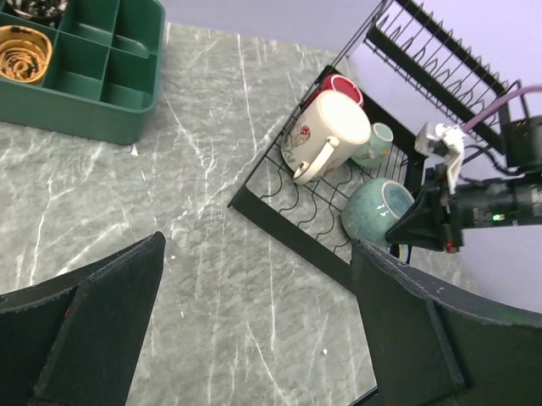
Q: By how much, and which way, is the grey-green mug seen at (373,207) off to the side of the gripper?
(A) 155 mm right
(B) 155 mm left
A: (A) 155 mm right
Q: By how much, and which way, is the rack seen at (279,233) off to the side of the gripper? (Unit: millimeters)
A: 17 mm right
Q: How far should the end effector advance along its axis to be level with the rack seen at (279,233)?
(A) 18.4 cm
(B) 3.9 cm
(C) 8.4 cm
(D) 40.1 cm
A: (A) 18.4 cm
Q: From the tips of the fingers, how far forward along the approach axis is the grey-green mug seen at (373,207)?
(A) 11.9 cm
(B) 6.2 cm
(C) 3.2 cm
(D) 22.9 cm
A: (D) 22.9 cm
